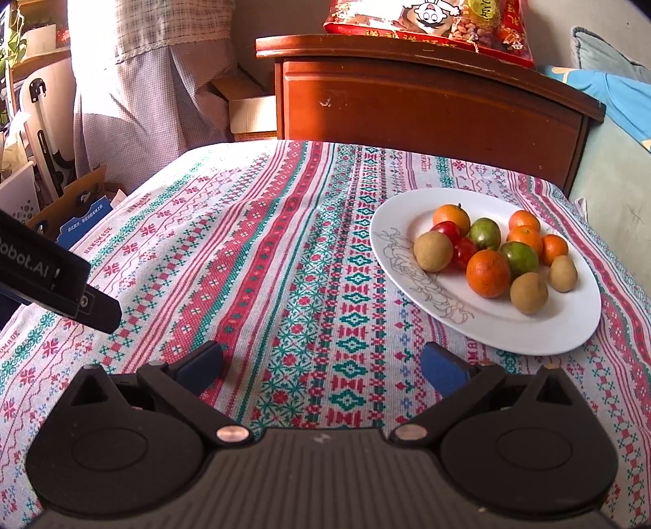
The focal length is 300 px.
(1) Order the patterned cloth at [284, 285] and point [338, 200] by distance to the camera: which is closest?
Solution: The patterned cloth at [284, 285] is nearer the lens.
(2) Please determine how far apart the wooden cabinet at [427, 106] and the red snack bag at [427, 24] are. In cm, please.
Solution: roughly 24.2 cm
(3) For this photo, is the wooden cabinet at [427, 106] or the red snack bag at [427, 24] closer to the camera?
Solution: The closer one is the wooden cabinet.
(4) Need depth of point [126, 473] from the camera. In cm, please.
Solution: Approximately 3.8 cm.
(5) Find the depth of point [334, 354]. In cm, please.
Solution: About 15.2 cm from the camera.
(6) How far is the patterned cloth at [284, 285] located from point [532, 75] (cm)?
Solution: Somewhere around 37.8 cm.
(7) point [561, 226] further than 60 cm from cam
Write 1 for yes and 0 for no.
Solution: 0
